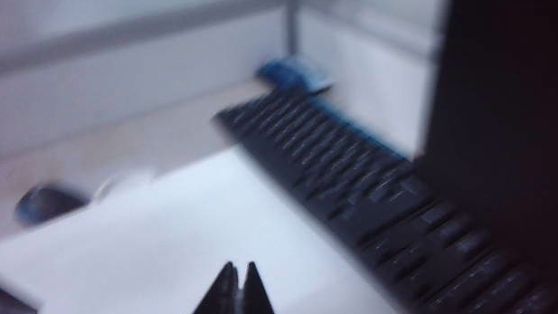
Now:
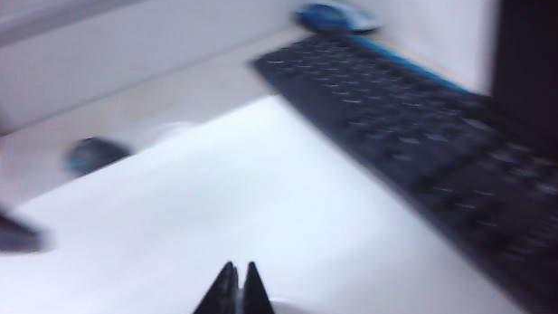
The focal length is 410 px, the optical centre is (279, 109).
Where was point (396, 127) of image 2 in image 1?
[344, 186]
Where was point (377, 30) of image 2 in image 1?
[331, 89]
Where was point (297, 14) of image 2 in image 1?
[259, 70]
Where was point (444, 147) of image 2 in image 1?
[384, 208]
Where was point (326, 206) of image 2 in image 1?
[277, 261]
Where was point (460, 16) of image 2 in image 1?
[403, 86]
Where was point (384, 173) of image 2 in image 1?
[331, 230]
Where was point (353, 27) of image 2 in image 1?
[309, 87]
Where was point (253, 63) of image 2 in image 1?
[216, 118]
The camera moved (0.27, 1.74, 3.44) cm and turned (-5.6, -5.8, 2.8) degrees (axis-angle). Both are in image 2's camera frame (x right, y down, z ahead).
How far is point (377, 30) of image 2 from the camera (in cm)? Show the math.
In image 1: (331, 89)
Lens distortion: small
With the camera's turn undone = (331, 89) rotated by (5.6, 5.8, -2.8) degrees = (373, 44)
Shift in y = 44 − 30 = 14 px
Pixels from centre = 44 − 109 = -65 px
Depth = (focal length × move down − pixels from centre × move ahead) ÷ shift = (410 × 1.74 − (-65) × 3.44) ÷ 14 = (713.4 − (-223.6)) ÷ 14 = 937 ÷ 14 = 66.9 cm
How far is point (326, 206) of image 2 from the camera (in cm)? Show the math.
In image 1: (277, 261)
Lens distortion: small
With the camera's turn undone = (277, 261) rotated by (5.6, 5.8, -2.8) degrees = (324, 216)
Shift in y = 216 − 206 = 10 px
Pixels from centre = 216 − 109 = 107 px
Depth = (focal length × move down − pixels from centre × move ahead) ÷ shift = (410 × 1.74 − 107 × 3.44) ÷ 10 = (713.4 − 368.08) ÷ 10 = 345.32 ÷ 10 = 34.5 cm
